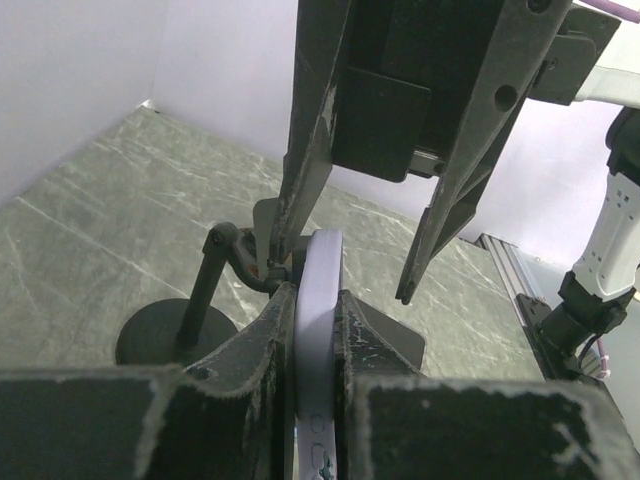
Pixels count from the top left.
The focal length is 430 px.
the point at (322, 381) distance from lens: 11.1cm
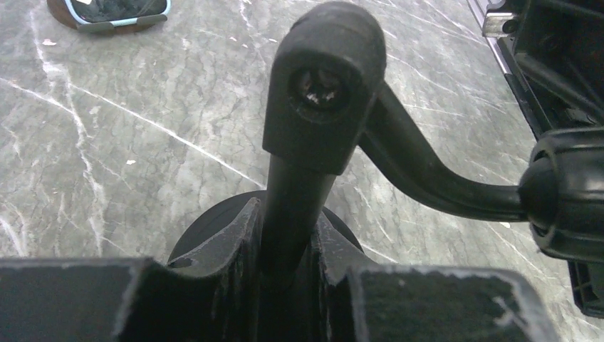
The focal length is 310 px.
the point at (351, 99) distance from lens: 5.9cm
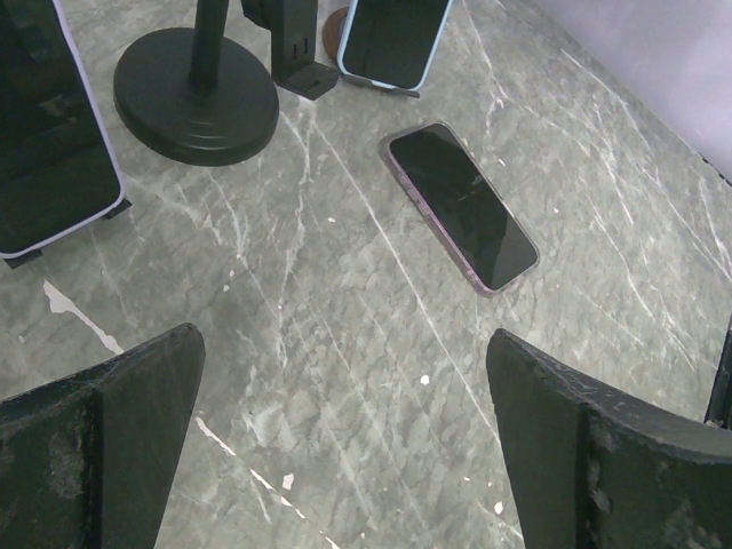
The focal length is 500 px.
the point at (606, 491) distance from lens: 7.6cm
